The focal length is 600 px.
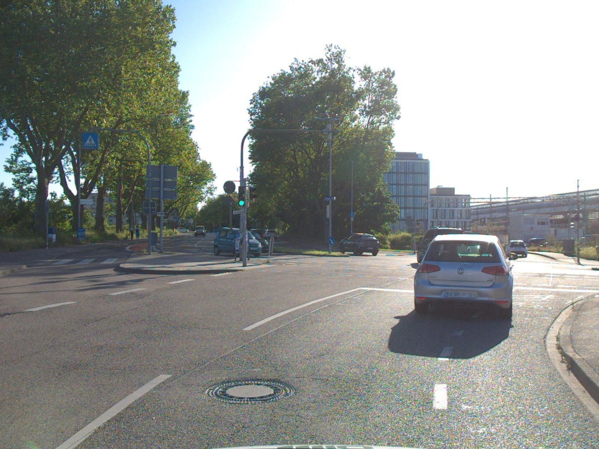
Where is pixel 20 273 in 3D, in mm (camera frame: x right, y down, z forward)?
(-9397, 1573, 20258)

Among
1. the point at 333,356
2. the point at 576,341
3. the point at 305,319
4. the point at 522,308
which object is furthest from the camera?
the point at 522,308

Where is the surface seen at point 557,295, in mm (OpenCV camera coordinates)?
(6227, 1620, 14666)

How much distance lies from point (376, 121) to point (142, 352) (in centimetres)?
6069

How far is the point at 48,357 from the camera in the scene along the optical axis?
7.16 m

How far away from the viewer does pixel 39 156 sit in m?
43.4

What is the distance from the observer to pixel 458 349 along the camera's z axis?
777 centimetres

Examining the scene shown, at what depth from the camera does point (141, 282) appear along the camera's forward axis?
17.0m

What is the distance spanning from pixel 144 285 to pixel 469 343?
10181 millimetres

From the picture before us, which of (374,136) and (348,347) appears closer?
(348,347)

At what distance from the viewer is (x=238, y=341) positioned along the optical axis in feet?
26.5

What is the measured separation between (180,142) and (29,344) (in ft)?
241

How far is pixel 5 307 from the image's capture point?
11.6 meters

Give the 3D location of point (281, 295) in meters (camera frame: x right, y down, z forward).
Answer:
(-0.41, 1.53, 13.65)

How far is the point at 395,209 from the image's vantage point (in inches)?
2819

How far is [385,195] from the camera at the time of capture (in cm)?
7067

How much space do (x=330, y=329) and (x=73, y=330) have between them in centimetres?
384

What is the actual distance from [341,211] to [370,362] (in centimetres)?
6395

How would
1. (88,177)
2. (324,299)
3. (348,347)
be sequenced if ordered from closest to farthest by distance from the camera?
(348,347)
(324,299)
(88,177)

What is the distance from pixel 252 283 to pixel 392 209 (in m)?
56.3

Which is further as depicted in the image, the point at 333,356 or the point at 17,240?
the point at 17,240

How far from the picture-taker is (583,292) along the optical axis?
15.4 metres

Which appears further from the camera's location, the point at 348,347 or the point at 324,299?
the point at 324,299
